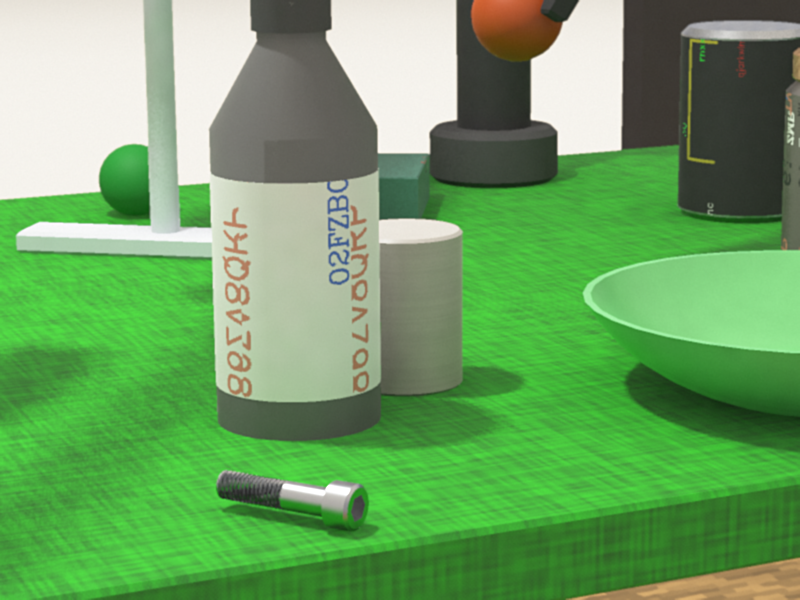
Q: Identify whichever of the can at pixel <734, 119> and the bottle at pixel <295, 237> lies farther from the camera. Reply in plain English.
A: Of the two, the can at pixel <734, 119> and the bottle at pixel <295, 237>, the farther is the can.
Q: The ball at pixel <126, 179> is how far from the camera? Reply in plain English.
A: The ball at pixel <126, 179> lies at roughly 46.4in from the camera.
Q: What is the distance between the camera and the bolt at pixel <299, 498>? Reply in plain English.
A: Seen from the camera, the bolt at pixel <299, 498> lies at a depth of 25.8in.
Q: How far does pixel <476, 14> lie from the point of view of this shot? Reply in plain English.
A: The distance between the lens and pixel <476, 14> is 36.7in.
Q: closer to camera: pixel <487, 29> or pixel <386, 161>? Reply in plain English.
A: Of pixel <487, 29> and pixel <386, 161>, the one in front from the camera's view is pixel <487, 29>.
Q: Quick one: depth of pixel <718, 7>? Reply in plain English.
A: The photo places pixel <718, 7> at a depth of 115.8in.
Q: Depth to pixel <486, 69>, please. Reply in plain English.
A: From the viewpoint of this photo, pixel <486, 69> is 50.6in away.
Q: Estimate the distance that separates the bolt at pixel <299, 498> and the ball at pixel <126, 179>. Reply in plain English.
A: The vector from the bolt at pixel <299, 498> to the ball at pixel <126, 179> has a length of 21.9in.
